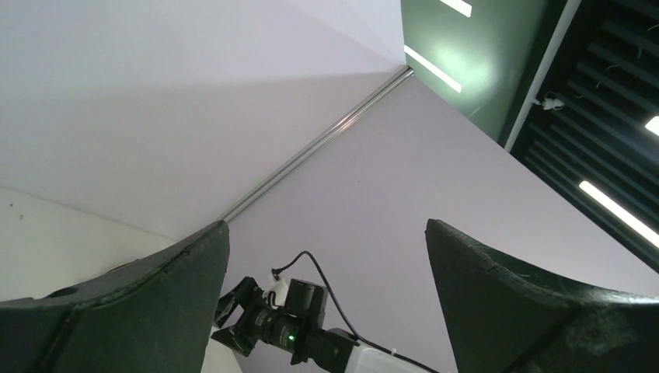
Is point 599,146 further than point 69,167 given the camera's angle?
Yes

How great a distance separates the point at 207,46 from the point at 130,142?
25.9 centimetres

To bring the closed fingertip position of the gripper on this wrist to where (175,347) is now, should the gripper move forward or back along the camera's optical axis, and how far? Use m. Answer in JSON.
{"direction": "back", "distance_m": 0.052}

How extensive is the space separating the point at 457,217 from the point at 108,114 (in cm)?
83.8

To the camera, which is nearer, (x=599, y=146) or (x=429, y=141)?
(x=429, y=141)

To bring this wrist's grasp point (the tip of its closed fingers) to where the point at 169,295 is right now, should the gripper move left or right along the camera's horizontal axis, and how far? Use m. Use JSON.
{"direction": "left", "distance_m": 0.043}

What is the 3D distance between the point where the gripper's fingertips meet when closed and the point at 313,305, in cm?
44.7

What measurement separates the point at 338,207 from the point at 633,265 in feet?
2.386

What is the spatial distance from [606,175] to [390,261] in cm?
211.9

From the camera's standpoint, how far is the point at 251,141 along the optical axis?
35.93 inches

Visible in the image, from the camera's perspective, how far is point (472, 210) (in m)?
0.904

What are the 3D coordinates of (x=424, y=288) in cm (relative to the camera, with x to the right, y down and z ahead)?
(23.8, 25.5, 86.1)

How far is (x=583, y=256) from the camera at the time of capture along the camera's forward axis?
796 millimetres

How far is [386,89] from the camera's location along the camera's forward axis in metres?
1.095

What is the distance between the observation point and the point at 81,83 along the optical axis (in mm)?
558

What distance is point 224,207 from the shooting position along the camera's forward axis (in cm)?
105.8

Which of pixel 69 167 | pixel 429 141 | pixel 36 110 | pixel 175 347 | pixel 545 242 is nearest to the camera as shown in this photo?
pixel 175 347

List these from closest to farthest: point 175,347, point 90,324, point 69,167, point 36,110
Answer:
point 90,324 < point 175,347 < point 36,110 < point 69,167

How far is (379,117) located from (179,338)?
1.043 m

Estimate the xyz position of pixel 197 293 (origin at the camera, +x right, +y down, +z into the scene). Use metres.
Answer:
(-0.045, 0.035, 0.112)

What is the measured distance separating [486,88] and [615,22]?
2.392 ft

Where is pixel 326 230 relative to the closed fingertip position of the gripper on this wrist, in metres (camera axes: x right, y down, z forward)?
(-0.014, 0.103, 0.840)

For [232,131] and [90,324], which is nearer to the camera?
[90,324]

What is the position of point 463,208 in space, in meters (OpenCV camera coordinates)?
(0.358, 0.052, 0.913)

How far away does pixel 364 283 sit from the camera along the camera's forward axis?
907mm

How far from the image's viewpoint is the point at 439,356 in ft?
2.610

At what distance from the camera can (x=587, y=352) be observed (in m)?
0.058
